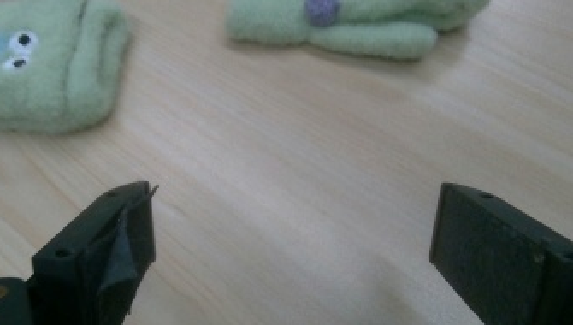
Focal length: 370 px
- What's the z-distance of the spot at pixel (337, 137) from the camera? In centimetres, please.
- The camera is 15.1 centimetres from the spot at pixel (337, 137).
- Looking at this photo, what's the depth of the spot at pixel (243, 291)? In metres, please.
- I'd estimate 0.122 metres.
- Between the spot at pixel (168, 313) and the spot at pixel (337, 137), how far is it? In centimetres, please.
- Roughly 9.0 centimetres in a straight line.
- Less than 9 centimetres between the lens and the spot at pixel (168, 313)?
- no
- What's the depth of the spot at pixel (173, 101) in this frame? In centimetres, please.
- About 15.8 centimetres.
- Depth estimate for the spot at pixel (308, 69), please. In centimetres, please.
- Somewhere near 16.7 centimetres.
